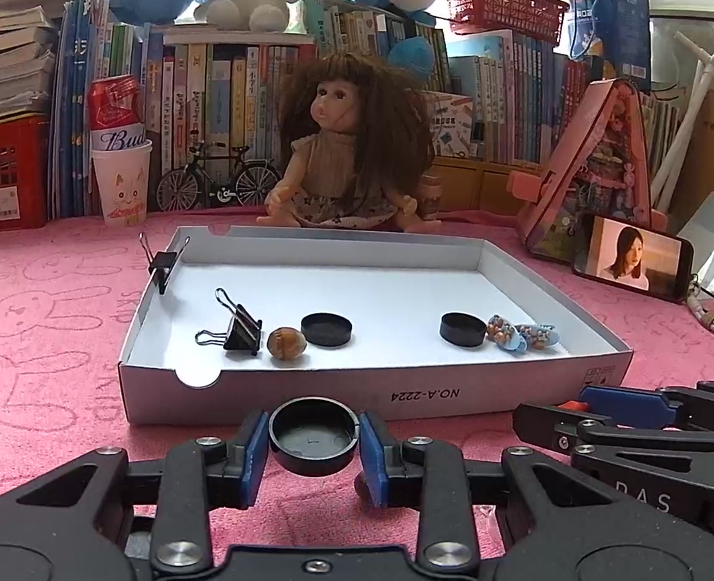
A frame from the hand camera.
is the doll near x=351, y=145 more distant from the lens than the shallow white box near x=370, y=396
Yep

Can you tell if the black cap near x=313, y=436 is closer to the camera than the point at x=605, y=231?
Yep

What distance is the point at x=497, y=34 from the camera at, in centimetres?
Its depth is about 65.7 cm.

how far is it the doll near x=351, y=145 to the black cap near x=313, y=436
In centimetres, please.
44.1 cm

